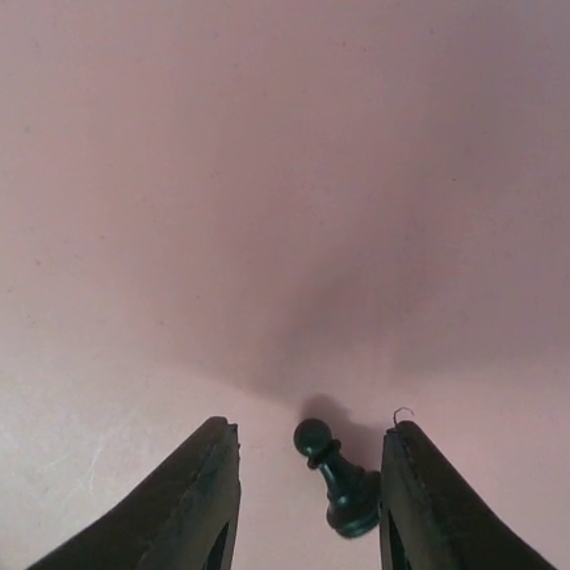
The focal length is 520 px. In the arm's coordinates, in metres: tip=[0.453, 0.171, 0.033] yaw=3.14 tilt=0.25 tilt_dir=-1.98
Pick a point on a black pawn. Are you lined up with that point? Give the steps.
Black pawn: pixel (352, 486)
Spot straight below the gripper: (308, 402)
Error right in the picture ~ 0.008 m
Error up in the picture ~ -0.014 m
Picture right, in the arm's axes = (cos(yaw), sin(yaw)) = (cos(3.14), sin(3.14)) = (-1.000, 0.002)
Picture up, in the arm's axes = (-sin(yaw), cos(yaw)) = (-0.002, -1.000)
Move = error right * picture right + error up * picture up = 0.008 * (-1.000, 0.002) + (-0.014) * (-0.002, -1.000) = (-0.008, 0.014) m
New position = tip + move = (0.453, 0.171) + (-0.008, 0.014) = (0.445, 0.185) m
Length of the move = sqrt((-0.008)**2 + 0.014**2) = 0.016 m
Lined up (within 0.02 m)? 0.016 < 0.02, so yes
